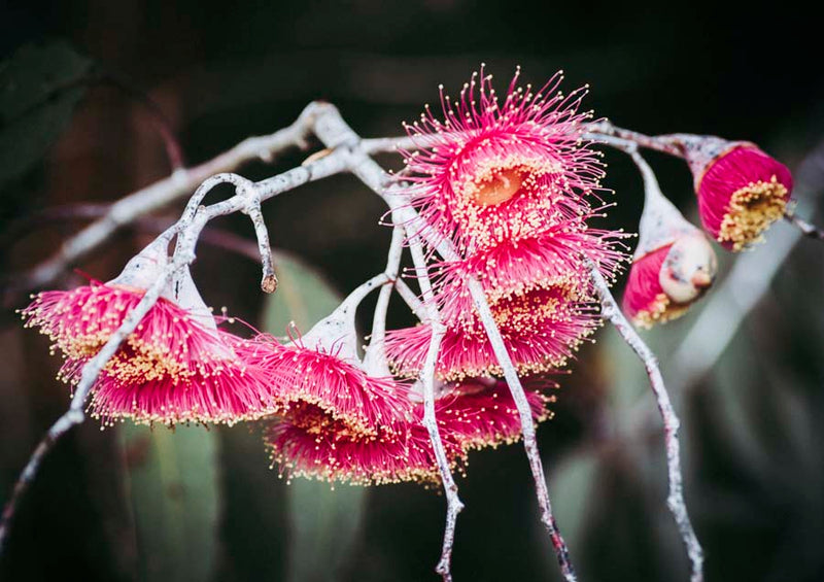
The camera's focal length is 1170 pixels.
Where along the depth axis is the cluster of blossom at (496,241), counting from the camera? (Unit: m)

about 0.296 m

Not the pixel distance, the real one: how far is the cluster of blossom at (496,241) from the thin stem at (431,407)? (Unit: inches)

about 2.1 in

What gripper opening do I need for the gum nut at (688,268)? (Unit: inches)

about 0.8 in

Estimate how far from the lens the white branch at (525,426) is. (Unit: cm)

about 25.8 cm

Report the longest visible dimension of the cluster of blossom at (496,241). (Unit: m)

about 0.188 m

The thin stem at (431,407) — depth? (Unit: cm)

about 26.5 cm

